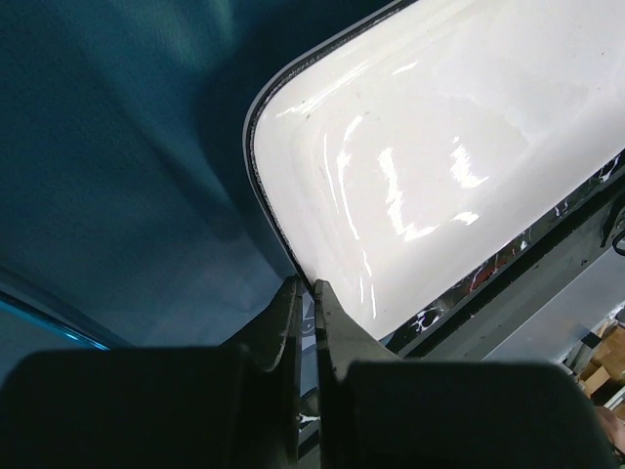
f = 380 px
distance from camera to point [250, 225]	14.9 centimeters
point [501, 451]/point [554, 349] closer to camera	point [501, 451]
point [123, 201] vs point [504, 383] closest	point [504, 383]
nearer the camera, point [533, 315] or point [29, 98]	point [29, 98]
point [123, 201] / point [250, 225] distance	4.7 centimeters
